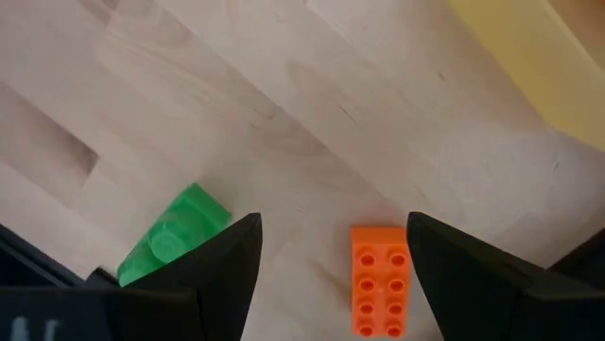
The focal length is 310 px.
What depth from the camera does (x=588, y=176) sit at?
165mm

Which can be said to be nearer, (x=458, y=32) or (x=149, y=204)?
(x=458, y=32)

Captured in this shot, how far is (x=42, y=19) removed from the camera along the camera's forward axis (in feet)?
0.552

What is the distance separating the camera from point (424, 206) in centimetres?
17.9

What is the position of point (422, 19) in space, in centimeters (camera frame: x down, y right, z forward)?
(-7.6, 5.8, 15.2)

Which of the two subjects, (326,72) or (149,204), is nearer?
(326,72)

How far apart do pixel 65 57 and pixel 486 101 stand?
0.764ft

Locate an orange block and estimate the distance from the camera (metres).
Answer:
(378, 278), 0.174 metres

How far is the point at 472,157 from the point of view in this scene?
0.553 feet

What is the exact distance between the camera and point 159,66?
0.557 ft

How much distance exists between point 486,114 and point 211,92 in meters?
0.149

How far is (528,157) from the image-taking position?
16.6cm

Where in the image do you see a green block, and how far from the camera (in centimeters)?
[175, 238], 16.1 centimeters

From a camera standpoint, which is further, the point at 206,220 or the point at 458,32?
the point at 206,220

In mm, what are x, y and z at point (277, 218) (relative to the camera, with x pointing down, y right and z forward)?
(28, -17, 190)

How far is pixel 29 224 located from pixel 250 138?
16.9 centimetres

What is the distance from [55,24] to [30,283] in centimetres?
18.1

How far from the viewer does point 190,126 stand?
178 millimetres

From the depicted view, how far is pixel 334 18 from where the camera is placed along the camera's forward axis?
15.5 cm
